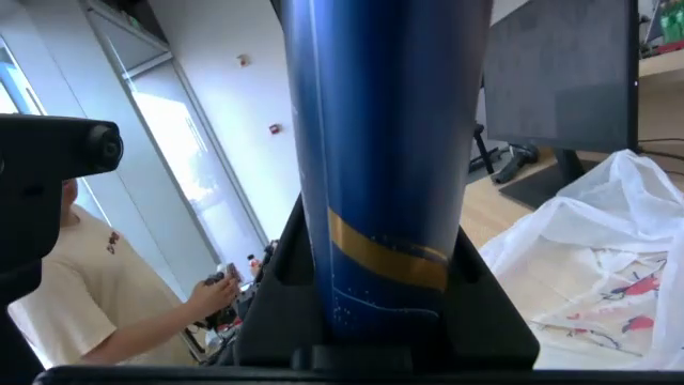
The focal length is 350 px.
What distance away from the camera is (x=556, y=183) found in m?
0.740

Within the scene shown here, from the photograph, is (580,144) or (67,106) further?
(67,106)

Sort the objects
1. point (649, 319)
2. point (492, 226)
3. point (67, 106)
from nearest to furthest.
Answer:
point (649, 319) < point (492, 226) < point (67, 106)

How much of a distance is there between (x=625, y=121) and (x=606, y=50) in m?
0.104

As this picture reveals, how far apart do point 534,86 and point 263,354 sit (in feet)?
2.632

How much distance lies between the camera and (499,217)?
2.430 ft

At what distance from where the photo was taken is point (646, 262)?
0.417m

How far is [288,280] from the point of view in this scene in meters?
0.081

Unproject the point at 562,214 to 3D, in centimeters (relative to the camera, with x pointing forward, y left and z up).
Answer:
(50.8, -32.5, -3.0)

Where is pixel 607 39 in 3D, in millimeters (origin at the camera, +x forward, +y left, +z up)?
(478, -369, 215)

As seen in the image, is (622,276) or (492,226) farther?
(492,226)

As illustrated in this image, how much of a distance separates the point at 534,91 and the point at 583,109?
170 millimetres

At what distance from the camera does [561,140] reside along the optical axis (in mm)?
638

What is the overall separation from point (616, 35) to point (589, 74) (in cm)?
7.3

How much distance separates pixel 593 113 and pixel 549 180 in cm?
26.4

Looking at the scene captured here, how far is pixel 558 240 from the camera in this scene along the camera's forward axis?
51.4 centimetres

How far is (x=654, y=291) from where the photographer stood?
36.6 cm

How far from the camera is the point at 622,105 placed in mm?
475

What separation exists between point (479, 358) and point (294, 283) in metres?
0.040

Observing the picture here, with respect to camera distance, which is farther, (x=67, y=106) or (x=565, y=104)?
(x=67, y=106)

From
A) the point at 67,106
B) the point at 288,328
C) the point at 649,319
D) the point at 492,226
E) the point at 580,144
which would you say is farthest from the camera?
the point at 67,106

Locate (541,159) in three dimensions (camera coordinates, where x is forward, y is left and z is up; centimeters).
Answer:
(91.9, -53.0, 9.0)

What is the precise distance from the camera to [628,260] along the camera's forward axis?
0.433m
